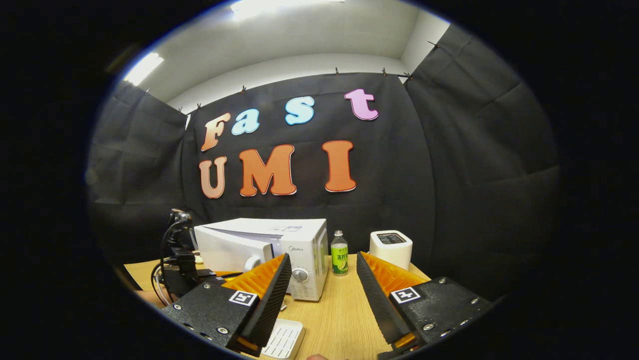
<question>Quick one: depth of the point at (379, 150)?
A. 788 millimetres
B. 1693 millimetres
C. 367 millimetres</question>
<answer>A</answer>
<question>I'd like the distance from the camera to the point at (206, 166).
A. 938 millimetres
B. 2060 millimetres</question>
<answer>A</answer>
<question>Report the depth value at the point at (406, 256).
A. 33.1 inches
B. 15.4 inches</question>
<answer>B</answer>
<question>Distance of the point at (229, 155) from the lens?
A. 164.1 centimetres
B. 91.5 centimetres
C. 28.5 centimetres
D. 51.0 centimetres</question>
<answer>B</answer>
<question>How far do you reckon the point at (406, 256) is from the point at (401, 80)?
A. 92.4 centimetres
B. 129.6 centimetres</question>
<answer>B</answer>
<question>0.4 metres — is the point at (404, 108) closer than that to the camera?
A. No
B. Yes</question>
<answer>A</answer>
